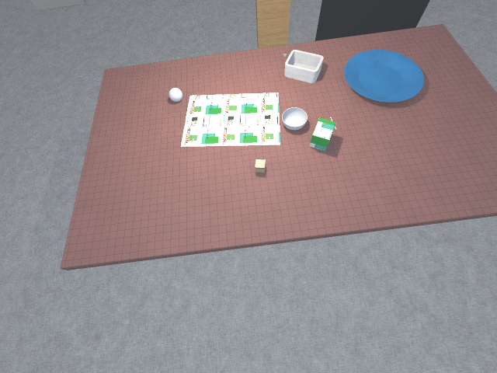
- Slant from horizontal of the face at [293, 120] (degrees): 2
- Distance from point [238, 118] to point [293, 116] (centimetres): 17.1
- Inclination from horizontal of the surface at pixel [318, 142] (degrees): 90
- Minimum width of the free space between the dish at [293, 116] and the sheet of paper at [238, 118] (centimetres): 1.4
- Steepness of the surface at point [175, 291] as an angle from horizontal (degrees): 0
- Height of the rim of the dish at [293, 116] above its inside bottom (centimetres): 2.5
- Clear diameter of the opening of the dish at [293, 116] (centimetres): 7.2
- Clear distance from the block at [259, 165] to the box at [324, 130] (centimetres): 13.9
